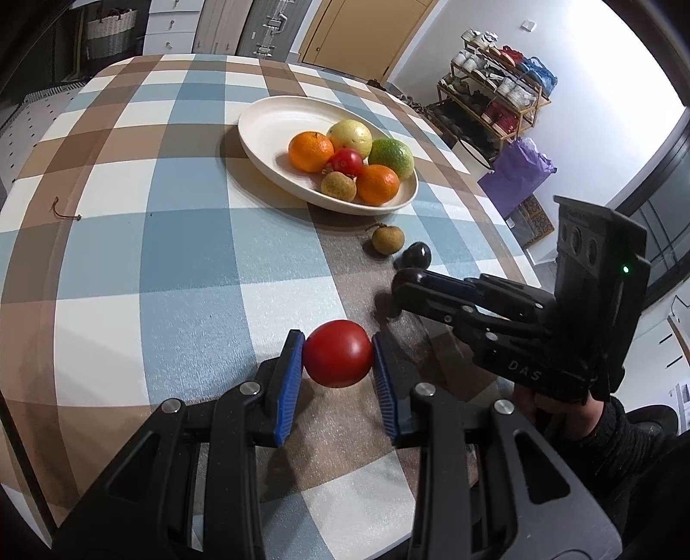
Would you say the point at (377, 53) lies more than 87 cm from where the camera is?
Yes
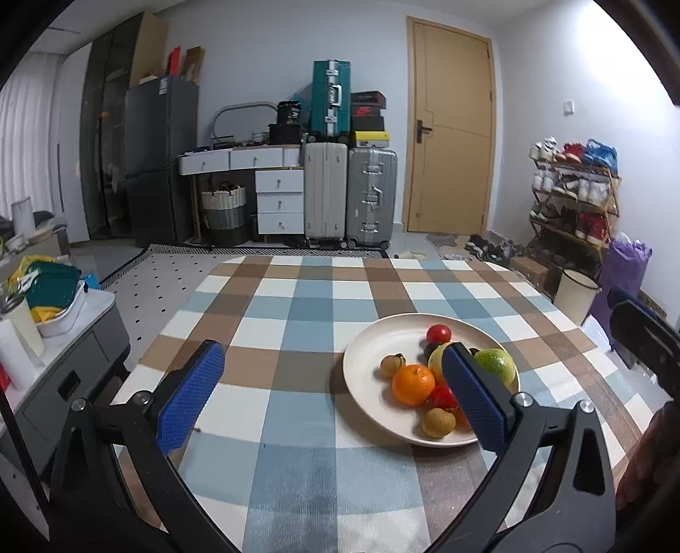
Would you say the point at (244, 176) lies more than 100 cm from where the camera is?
Yes
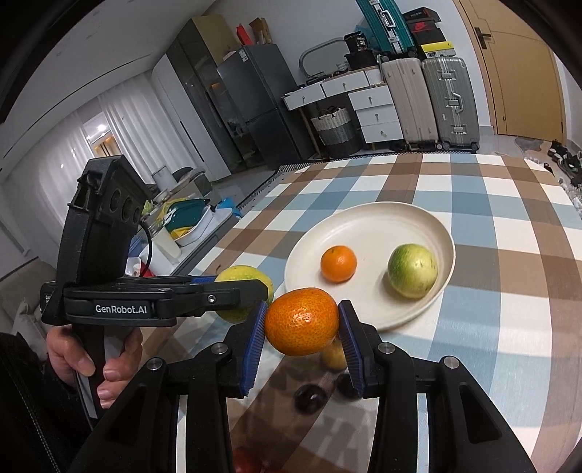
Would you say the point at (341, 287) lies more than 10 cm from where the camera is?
Yes
